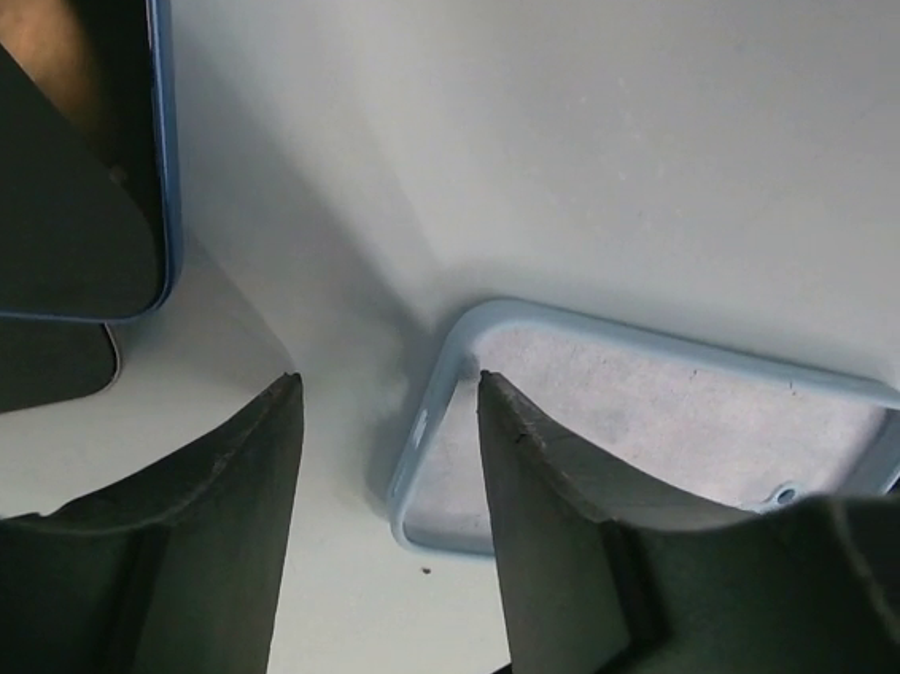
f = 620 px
Prompt: If the gripper moves 17mm in the direction it points, is it still short of the blue case seen at (646,418), or not?
(1) Yes (2) No
Response: 2

Prompt: Check whether the slab seen at (26,132) lies right of the TCP.
(1) No (2) Yes
Response: 1

Prompt: I need to center on the blue case seen at (646,418). Shift left or right?
(1) left (2) right
Response: 2

Prompt: Let me know the depth of the slab seen at (26,132).
(1) 48mm (2) 24mm (3) 98mm (4) 12mm
Response: 3

